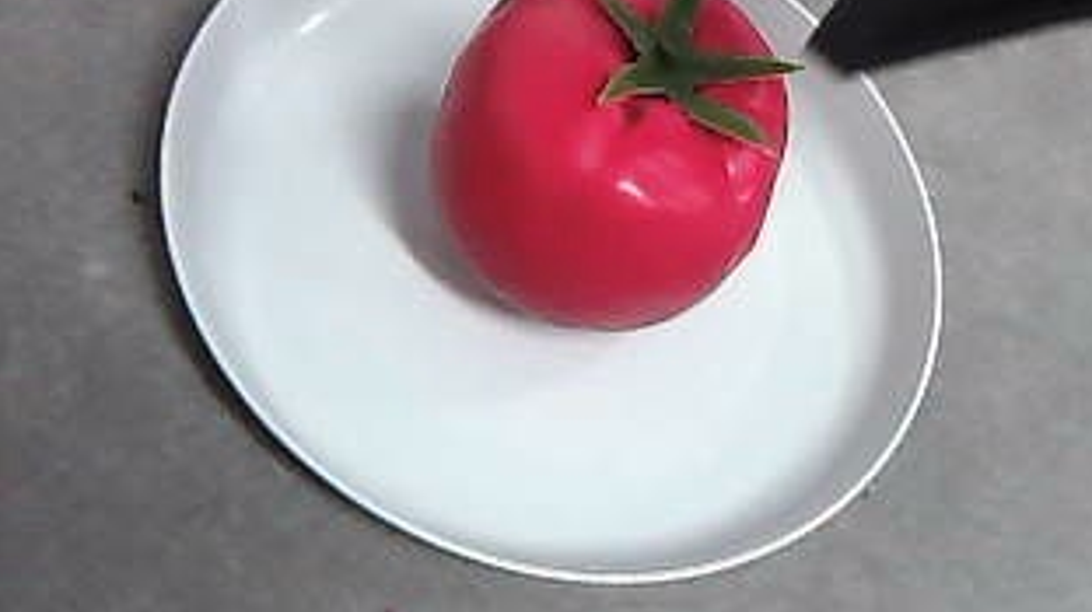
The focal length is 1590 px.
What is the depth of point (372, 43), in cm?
38.9
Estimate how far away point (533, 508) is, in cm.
35.9
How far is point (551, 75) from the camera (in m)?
0.33
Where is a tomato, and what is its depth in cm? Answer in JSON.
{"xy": [610, 152], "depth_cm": 32.8}
